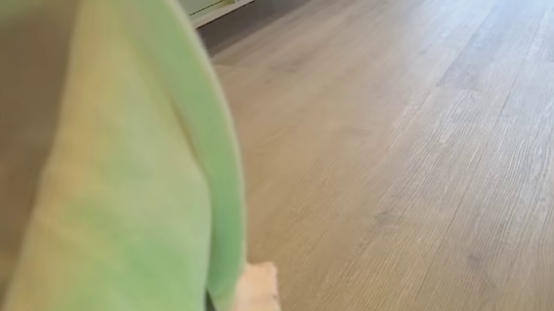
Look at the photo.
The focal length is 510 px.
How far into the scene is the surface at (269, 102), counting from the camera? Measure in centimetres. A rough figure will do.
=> 155
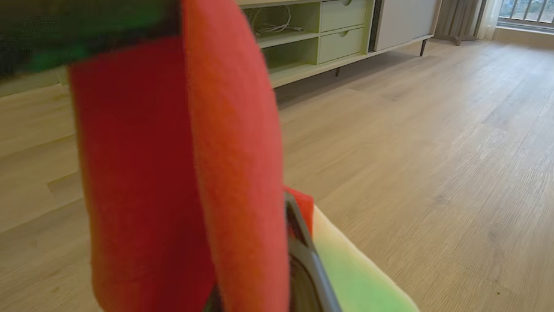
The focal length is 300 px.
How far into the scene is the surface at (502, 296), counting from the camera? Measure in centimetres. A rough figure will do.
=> 65
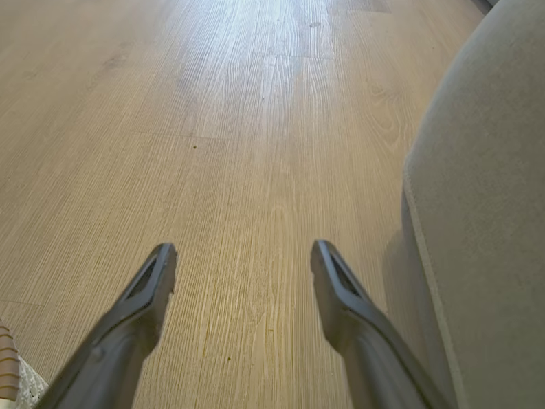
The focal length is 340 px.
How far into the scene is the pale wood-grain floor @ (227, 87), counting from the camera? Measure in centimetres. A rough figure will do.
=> 66
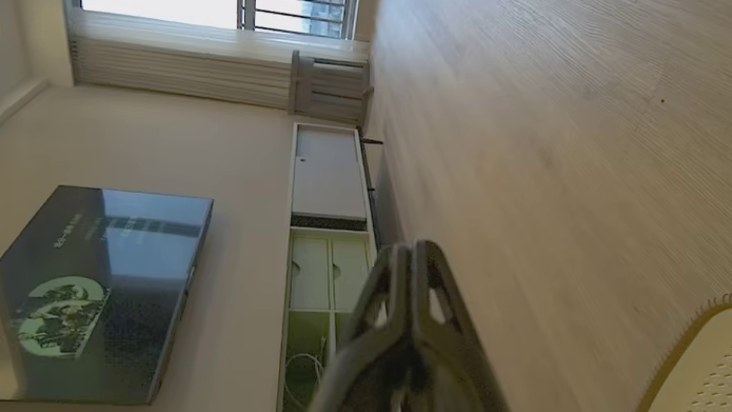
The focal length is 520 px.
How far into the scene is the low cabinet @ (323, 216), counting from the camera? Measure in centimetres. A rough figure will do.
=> 219
